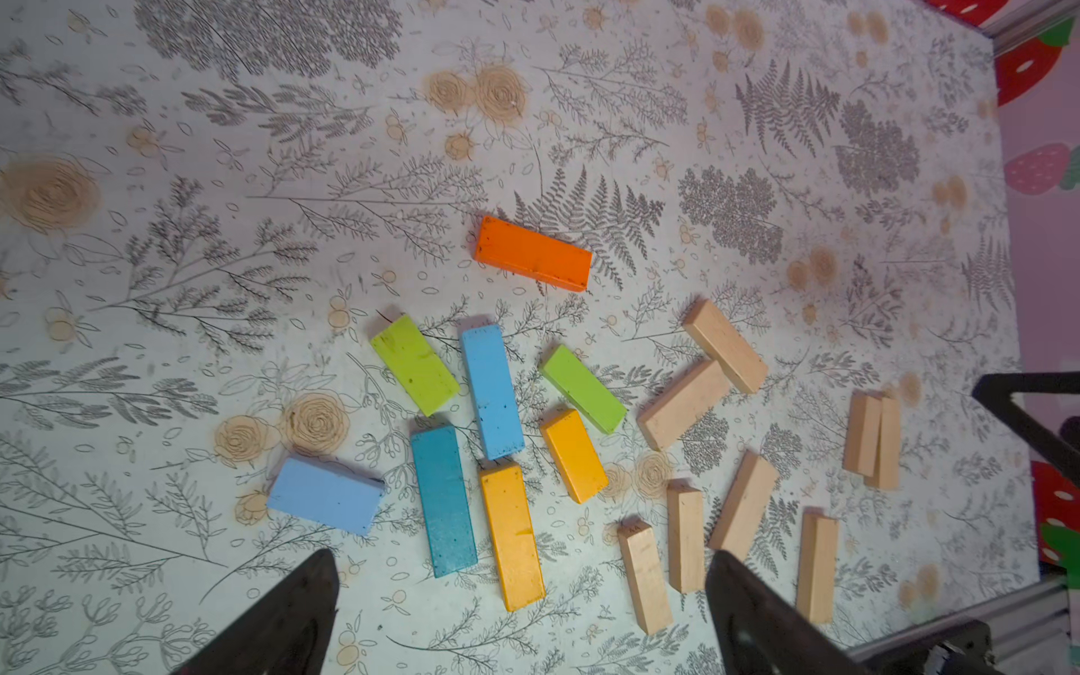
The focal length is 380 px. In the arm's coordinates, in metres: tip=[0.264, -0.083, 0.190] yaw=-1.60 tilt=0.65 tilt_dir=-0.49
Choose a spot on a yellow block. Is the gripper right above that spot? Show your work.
Yellow block: at (564, 432)
Spot straight below the gripper: (447, 457)
Offset right in the image ≈ 0.085 m
Offset up in the image ≈ 0.012 m
Image right, in the arm's axes = (cos(yaw), sin(yaw)) = (cos(-1.60), sin(-1.60)) = (-0.029, -1.000)
Image up, in the arm's axes = (-sin(yaw), cos(yaw)) = (1.000, -0.029)
Move = offset right × image right + offset up × image up = 0.085 × (-0.029, -1.000) + 0.012 × (1.000, -0.029) = (0.010, -0.085) m
Goal = tip + move = (0.264, -0.083) + (0.010, -0.085) = (0.274, -0.168) m
Distance to move = √(0.010² + (-0.085)²) = 0.086 m
Lined up (within 0.02 m)? 0.086 ≥ 0.02, so no
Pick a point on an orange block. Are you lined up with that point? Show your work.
Orange block: at (512, 247)
Spot straight below the gripper: (447, 457)
Offset right in the image ≈ 0.043 m
Offset up in the image ≈ 0.138 m
Image right, in the arm's axes = (cos(yaw), sin(yaw)) = (cos(-1.60), sin(-1.60)) = (-0.029, -1.000)
Image up, in the arm's axes = (-sin(yaw), cos(yaw)) = (1.000, -0.029)
Move = offset right × image right + offset up × image up = 0.043 × (-0.029, -1.000) + 0.138 × (1.000, -0.029) = (0.137, -0.047) m
Goal = tip + move = (0.264, -0.083) + (0.137, -0.047) = (0.401, -0.130) m
Distance to move = √(0.137² + (-0.047)²) = 0.145 m
Lined up (within 0.02 m)? 0.145 ≥ 0.02, so no
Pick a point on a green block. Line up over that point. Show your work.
Green block: at (567, 373)
Spot straight below the gripper: (447, 457)
Offset right in the image ≈ 0.089 m
Offset up in the image ≈ 0.053 m
Image right, in the arm's axes = (cos(yaw), sin(yaw)) = (cos(-1.60), sin(-1.60)) = (-0.029, -1.000)
Image up, in the arm's axes = (-sin(yaw), cos(yaw)) = (1.000, -0.029)
Move = offset right × image right + offset up × image up = 0.089 × (-0.029, -1.000) + 0.053 × (1.000, -0.029) = (0.050, -0.091) m
Goal = tip + move = (0.264, -0.083) + (0.050, -0.091) = (0.314, -0.174) m
Distance to move = √(0.050² + (-0.091)²) = 0.104 m
Lined up to begin with (within 0.02 m)? 0.104 ≥ 0.02, so no
